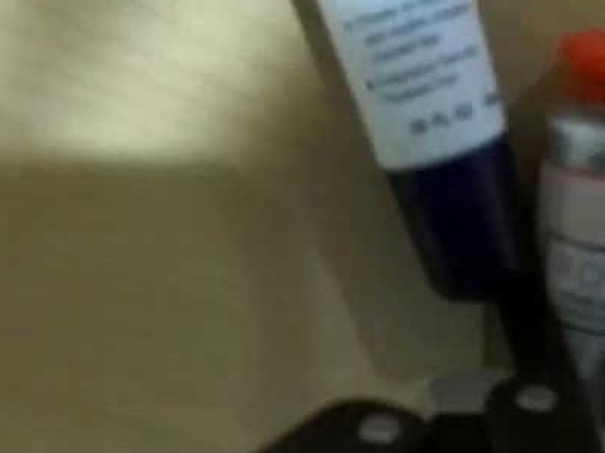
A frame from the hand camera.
1. Distance of the spot at pixel <144, 3> from the lens (centimetres)? Digits only.
16.4
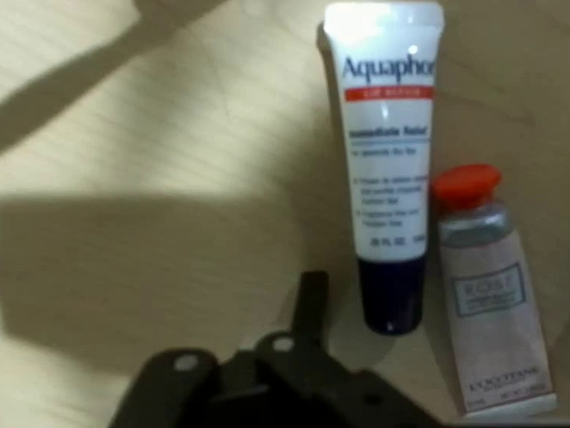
2. Distance of the spot at pixel <189, 323> from the lens (centimetres)? Digits only.
17.0
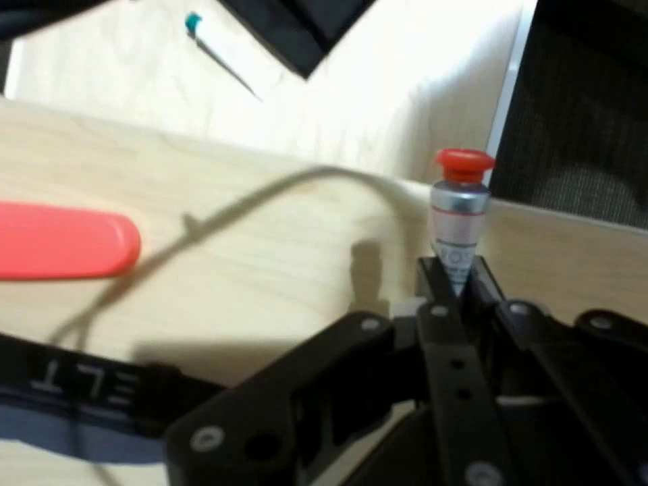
3. Distance of the red-capped tube near <460, 210> from the lens (centimetres)? Digits only.
15.2
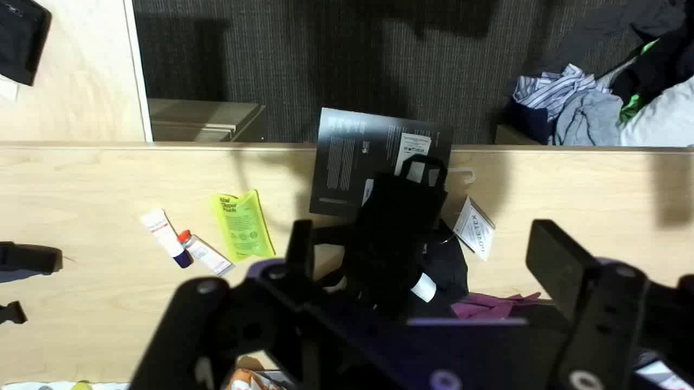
4. Distance of the white tube near <163, 233> from the lens (centimetres)? Digits only.
50.2
